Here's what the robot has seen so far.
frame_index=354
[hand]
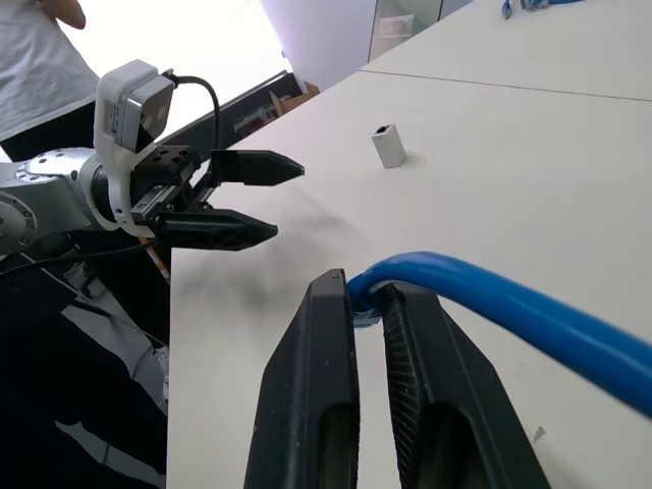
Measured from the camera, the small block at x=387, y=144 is 35.4 cm away.
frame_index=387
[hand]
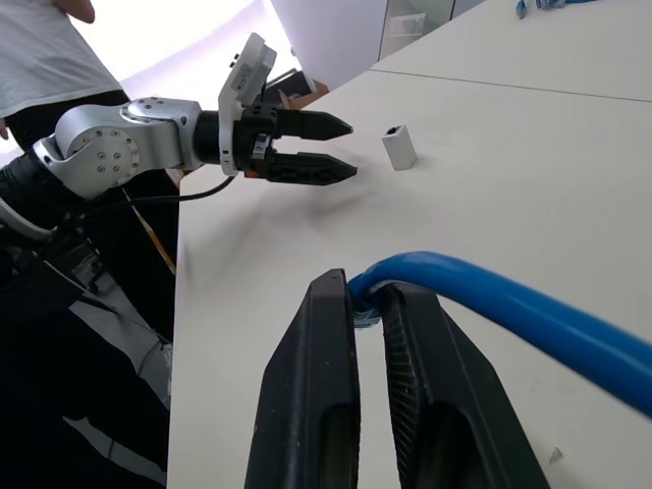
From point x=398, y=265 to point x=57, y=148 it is 35.3 cm.
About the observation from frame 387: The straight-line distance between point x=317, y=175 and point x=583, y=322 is 31.8 cm.
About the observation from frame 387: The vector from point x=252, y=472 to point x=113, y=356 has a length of 97.2 cm.
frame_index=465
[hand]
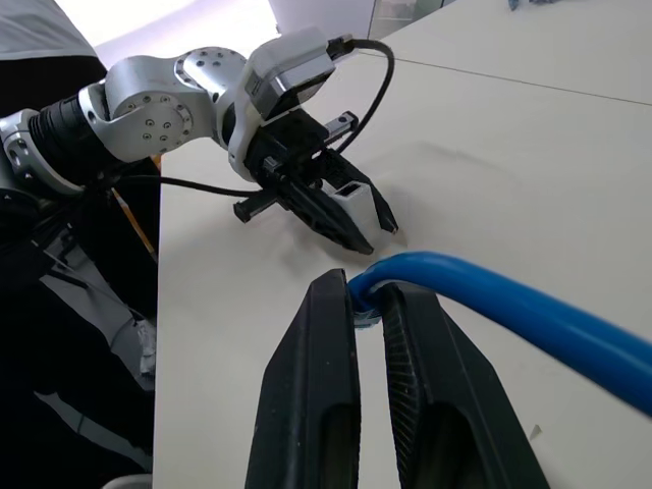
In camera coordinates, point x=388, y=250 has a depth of 26.5 cm.
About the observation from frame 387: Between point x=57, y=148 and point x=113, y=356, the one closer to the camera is point x=57, y=148.
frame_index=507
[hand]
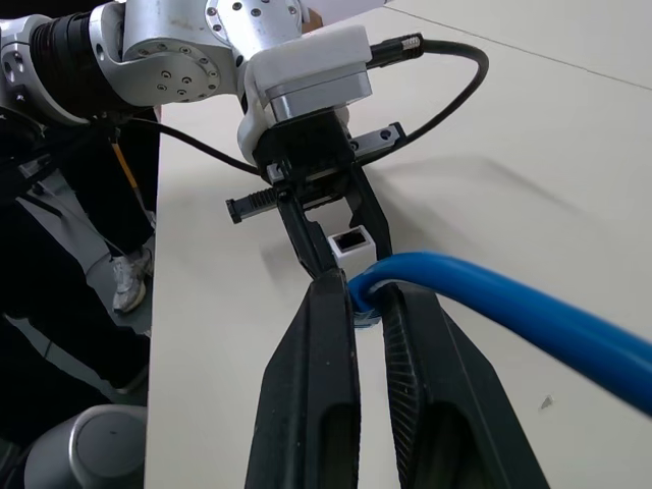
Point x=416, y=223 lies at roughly 24.8 cm from the camera.
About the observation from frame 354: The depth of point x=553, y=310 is 5.3 cm.
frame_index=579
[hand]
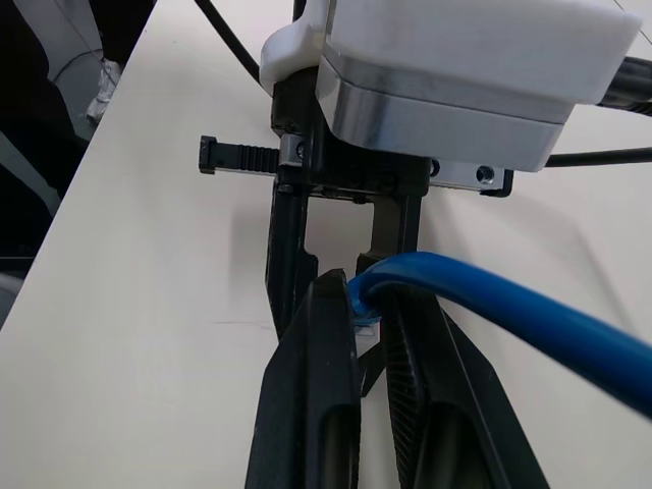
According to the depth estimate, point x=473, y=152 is 7.3 cm from the camera.
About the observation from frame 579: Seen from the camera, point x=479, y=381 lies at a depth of 6.4 cm.
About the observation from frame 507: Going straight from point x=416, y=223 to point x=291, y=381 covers 19.8 cm.
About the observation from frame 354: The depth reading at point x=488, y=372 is 6.6 cm.
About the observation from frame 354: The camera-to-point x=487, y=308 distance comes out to 5.9 cm.
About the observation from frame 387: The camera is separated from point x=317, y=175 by 35.7 cm.
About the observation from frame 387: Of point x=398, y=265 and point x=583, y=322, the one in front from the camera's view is point x=583, y=322.
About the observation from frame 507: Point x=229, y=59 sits 23.1 cm from the camera.
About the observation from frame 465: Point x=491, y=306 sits 5.9 cm from the camera.
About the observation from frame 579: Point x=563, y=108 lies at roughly 6.9 cm from the camera.
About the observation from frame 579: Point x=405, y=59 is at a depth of 6.3 cm.
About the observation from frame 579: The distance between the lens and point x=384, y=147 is 7.2 cm.
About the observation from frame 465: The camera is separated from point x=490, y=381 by 6.5 cm.
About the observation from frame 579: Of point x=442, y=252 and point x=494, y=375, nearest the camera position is point x=494, y=375.
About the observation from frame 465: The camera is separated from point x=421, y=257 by 6.9 cm.
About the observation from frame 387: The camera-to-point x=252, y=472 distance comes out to 5.5 cm.
